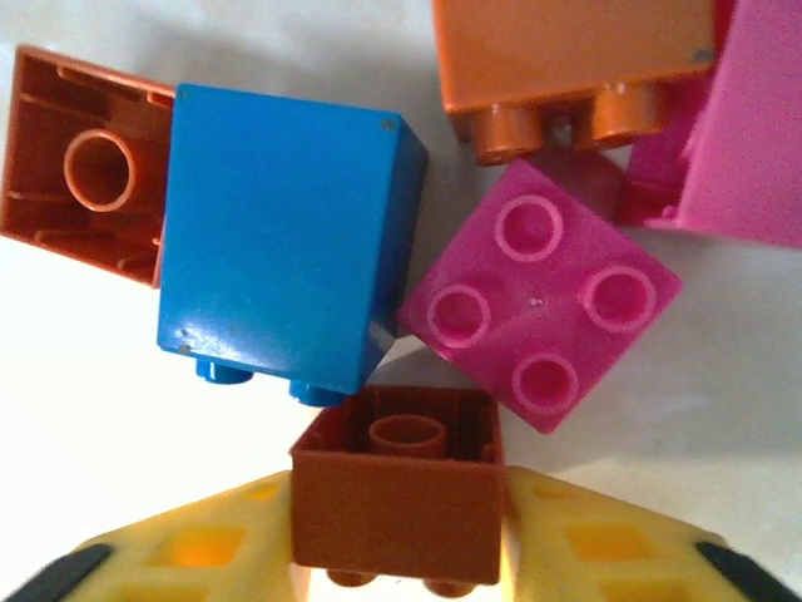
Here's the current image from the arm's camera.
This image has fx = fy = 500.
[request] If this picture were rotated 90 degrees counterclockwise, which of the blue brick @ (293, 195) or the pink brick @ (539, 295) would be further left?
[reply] The blue brick
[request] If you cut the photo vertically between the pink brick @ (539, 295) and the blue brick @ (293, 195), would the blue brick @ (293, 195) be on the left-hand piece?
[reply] Yes
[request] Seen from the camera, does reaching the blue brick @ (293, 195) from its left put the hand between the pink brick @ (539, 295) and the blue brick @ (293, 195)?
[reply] No
